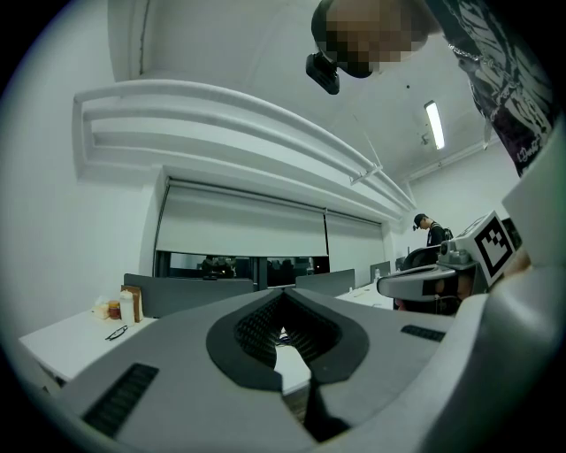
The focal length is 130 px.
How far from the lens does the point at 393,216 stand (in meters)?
2.594

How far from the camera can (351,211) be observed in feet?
6.024

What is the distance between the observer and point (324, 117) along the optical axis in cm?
173.9

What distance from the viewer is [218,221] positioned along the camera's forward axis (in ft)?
3.598

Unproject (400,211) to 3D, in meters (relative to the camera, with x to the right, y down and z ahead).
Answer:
(2.926, -0.347, 2.658)

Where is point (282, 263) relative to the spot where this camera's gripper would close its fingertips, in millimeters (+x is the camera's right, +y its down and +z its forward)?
(0, 322, 1202)

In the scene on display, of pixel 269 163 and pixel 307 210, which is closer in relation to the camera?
pixel 269 163

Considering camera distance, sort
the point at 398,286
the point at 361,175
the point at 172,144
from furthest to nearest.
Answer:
the point at 361,175 > the point at 172,144 > the point at 398,286

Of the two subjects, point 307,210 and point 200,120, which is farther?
point 307,210

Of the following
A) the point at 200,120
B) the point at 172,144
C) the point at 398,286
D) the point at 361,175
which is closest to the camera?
the point at 398,286

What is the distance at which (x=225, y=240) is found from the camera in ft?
3.563

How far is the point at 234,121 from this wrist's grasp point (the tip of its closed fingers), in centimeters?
106.1

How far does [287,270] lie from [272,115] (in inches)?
52.24

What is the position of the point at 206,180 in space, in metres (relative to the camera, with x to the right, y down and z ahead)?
(-0.656, -0.393, 1.045)

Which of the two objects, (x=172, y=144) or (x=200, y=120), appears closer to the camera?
(x=200, y=120)

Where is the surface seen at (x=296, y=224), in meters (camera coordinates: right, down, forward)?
(0.167, -0.018, 1.477)

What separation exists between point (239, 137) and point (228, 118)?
0.978ft

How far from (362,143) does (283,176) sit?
2.081 meters

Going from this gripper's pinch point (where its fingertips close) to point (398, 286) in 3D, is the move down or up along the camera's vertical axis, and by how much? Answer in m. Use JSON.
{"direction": "down", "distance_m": 0.022}

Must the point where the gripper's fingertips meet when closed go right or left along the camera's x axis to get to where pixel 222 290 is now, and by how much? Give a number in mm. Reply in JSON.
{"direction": "left", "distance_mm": 368}

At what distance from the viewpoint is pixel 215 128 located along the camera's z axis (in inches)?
36.85

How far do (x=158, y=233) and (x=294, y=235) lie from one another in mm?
1265

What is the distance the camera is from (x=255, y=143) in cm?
108.9

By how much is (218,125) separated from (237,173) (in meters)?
0.408

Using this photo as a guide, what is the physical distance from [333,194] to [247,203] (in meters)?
1.081

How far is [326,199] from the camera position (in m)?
1.519

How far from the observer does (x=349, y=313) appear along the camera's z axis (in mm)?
62
